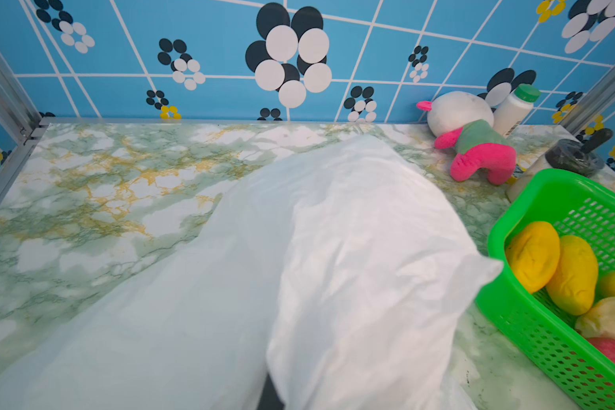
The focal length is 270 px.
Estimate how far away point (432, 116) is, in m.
0.524
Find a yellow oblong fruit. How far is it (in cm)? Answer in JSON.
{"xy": [571, 286], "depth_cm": 32.2}
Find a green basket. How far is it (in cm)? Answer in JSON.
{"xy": [561, 199], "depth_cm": 38.2}
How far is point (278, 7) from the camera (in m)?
0.413
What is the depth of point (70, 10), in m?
0.374
